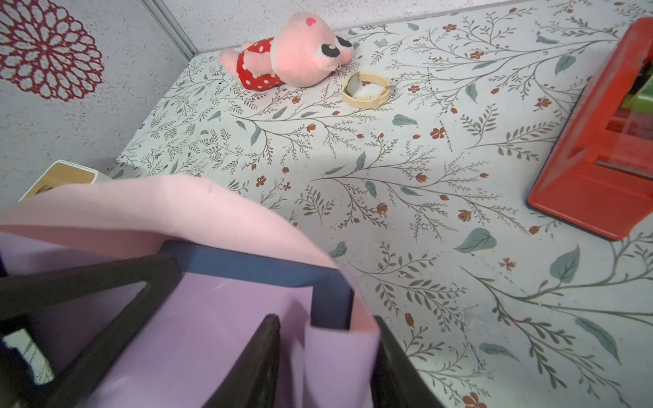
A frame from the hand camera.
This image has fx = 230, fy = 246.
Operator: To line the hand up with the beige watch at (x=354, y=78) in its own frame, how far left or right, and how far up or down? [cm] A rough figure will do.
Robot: To center the beige watch at (x=354, y=78) on the tool axis, the gripper moves 5 cm to the right and 8 cm up.
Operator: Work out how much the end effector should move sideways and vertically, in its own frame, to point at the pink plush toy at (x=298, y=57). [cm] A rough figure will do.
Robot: It's 3 cm to the left and 11 cm up.
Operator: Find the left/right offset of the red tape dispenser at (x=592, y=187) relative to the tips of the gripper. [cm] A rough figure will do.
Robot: Around 19 cm to the right.
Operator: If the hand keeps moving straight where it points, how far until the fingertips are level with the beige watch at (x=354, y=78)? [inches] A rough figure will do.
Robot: Still 12 in.
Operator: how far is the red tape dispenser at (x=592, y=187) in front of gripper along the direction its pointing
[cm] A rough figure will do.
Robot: Approximately 8 cm.
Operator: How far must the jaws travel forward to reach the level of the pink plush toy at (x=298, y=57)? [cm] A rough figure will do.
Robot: It's 31 cm.
